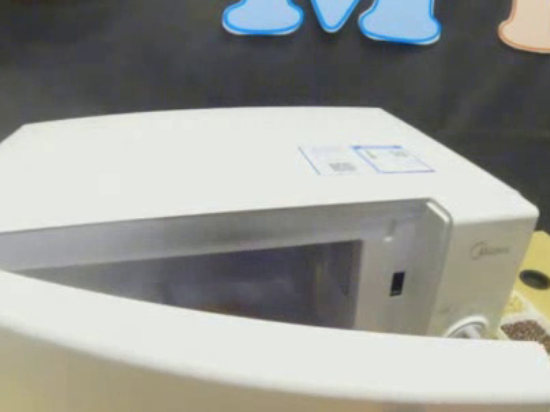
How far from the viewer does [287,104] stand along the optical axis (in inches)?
25.60

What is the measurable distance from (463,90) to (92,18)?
623mm

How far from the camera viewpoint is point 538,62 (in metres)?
0.690

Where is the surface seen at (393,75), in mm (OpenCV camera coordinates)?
(182, -246, 668)

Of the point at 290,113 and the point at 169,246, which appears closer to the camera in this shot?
the point at 169,246

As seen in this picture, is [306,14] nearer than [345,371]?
No

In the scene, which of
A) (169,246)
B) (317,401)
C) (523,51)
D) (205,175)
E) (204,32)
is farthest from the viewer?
(523,51)

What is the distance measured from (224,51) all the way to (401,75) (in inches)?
11.47

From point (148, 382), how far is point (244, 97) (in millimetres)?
555

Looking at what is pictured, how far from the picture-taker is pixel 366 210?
0.814ft

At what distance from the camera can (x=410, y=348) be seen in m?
0.129

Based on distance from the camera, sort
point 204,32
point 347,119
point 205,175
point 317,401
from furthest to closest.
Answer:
point 204,32 > point 347,119 > point 205,175 > point 317,401

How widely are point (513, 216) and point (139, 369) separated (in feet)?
0.767

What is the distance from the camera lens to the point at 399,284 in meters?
0.290

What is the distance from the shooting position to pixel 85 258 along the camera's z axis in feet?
0.718

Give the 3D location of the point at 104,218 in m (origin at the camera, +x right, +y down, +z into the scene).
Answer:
(-0.090, 0.006, 0.216)

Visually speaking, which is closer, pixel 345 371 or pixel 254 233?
pixel 345 371

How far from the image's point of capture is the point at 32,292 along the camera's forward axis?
15.3 cm

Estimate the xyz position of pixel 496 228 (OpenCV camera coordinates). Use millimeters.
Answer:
(137, 15, 246)

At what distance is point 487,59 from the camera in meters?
0.678

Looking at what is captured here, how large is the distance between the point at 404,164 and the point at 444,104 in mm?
473

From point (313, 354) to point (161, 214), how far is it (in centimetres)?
12.6

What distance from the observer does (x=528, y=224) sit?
9.83 inches
